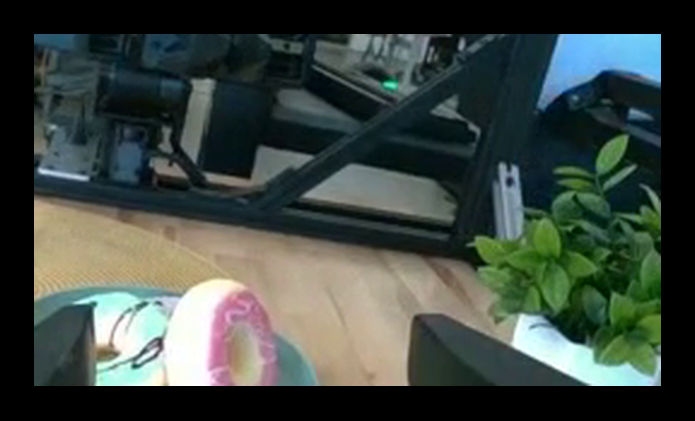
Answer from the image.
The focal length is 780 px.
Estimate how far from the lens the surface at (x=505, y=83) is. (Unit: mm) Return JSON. {"estimate_mm": 799}
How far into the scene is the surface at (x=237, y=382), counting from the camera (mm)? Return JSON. {"estimate_mm": 397}
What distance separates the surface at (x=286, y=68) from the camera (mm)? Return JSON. {"estimate_mm": 624}
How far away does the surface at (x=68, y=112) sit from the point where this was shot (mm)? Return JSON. {"estimate_mm": 701}
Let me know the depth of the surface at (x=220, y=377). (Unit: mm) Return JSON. {"estimate_mm": 387}
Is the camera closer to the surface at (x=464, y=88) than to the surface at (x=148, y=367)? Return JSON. {"estimate": false}
